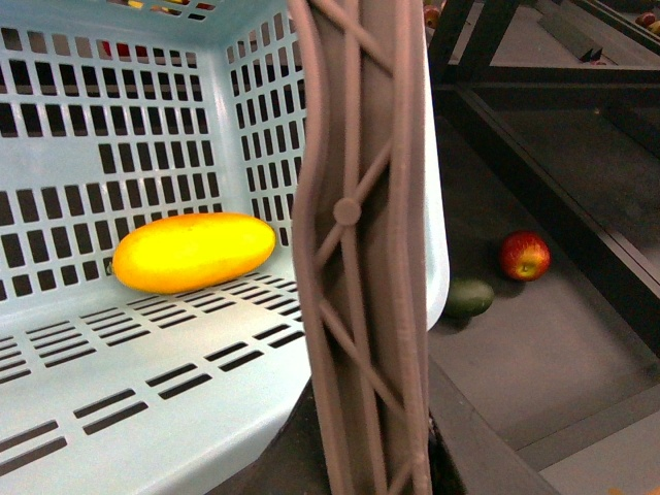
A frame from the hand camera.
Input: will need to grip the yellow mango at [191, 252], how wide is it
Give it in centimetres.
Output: 5.6
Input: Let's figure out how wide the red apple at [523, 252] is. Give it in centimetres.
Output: 8.0
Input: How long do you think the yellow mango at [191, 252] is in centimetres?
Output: 12.0
